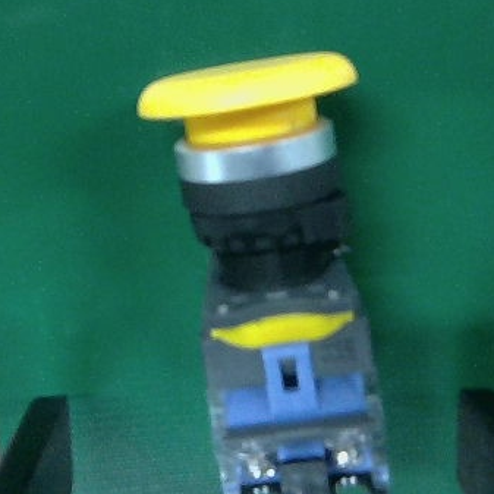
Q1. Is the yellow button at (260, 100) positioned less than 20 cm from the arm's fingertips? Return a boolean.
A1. True

